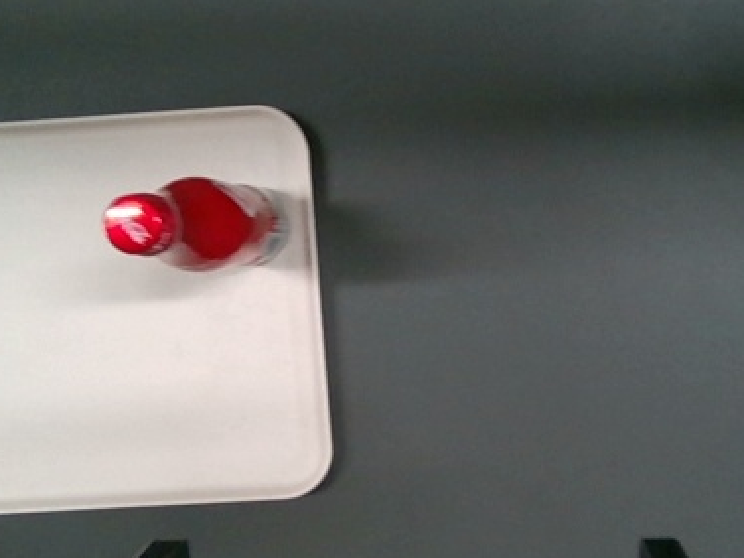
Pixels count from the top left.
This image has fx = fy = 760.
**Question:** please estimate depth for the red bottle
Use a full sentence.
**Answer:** From where the picture was taken, the red bottle is about 0.377 m away.

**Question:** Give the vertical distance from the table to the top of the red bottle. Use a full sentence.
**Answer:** Measured up from the table, the highest point of the red bottle is at 0.184 m.

